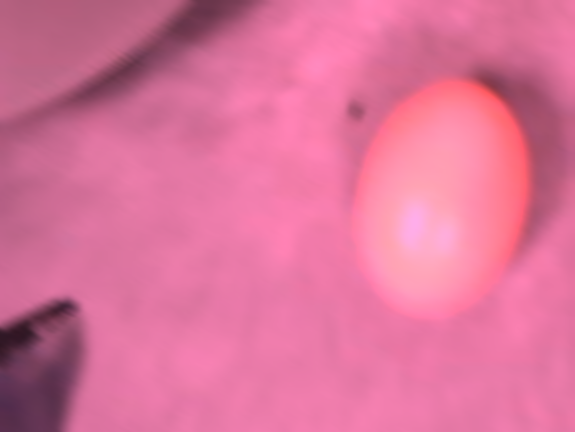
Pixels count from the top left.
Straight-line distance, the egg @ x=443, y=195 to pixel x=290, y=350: 7 centimetres.
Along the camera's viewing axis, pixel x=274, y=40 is 28 centimetres out.
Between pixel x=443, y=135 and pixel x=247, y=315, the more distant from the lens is pixel x=247, y=315.
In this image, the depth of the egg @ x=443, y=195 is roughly 23 centimetres.
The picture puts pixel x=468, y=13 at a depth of 26 centimetres.
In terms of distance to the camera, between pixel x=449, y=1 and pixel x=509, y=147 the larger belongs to pixel x=449, y=1.
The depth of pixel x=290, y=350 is 27 centimetres.
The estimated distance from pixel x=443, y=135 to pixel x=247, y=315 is 9 centimetres.
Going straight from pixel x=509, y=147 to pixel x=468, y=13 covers 5 centimetres.
